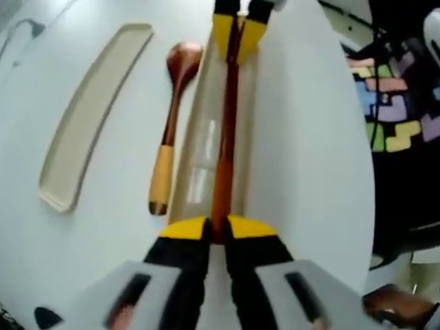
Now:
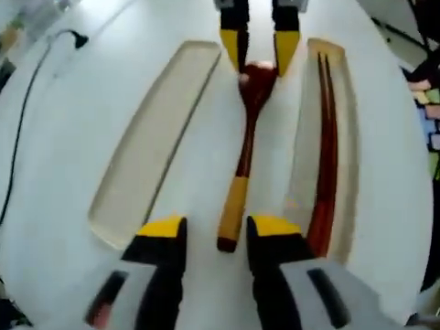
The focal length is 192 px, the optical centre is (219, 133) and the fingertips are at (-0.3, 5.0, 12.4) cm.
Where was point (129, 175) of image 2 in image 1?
[69, 144]
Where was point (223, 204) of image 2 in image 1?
[152, 170]
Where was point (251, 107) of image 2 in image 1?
[176, 81]
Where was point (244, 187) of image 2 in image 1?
[170, 156]
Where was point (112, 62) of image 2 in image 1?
[64, 48]
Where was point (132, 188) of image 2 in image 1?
[70, 156]
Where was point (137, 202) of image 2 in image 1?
[74, 168]
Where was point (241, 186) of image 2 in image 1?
[168, 154]
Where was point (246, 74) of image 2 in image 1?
[174, 51]
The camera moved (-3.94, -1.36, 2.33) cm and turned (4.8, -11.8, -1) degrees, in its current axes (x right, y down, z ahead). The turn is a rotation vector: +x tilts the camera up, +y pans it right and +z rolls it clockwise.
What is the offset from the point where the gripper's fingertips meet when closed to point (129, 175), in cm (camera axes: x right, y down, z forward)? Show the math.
Same point in image 1: (69, 144)
Lens distortion: too large to triangulate
Depth ≈ 15.4 cm
Right of the camera ≈ -7.9 cm
Down from the camera ≈ 3.7 cm
From the fingertips = (right, down, depth) − fingertips = (-7.9, 3.7, 15.4) − (-0.3, 5.0, 12.4) = (-7.6, -1.3, 3.0) cm
Between the fingers? no
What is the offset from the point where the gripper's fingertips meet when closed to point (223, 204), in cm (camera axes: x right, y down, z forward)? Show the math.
Same point in image 1: (152, 170)
Lens distortion: too large to triangulate
Depth ≈ 13.5 cm
Right of the camera ≈ 0.3 cm
Down from the camera ≈ 5.3 cm
From the fingertips = (right, down, depth) − fingertips = (0.3, 5.3, 13.5) − (-0.3, 5.0, 12.4) = (0.6, 0.3, 1.1) cm
Between the fingers? maybe
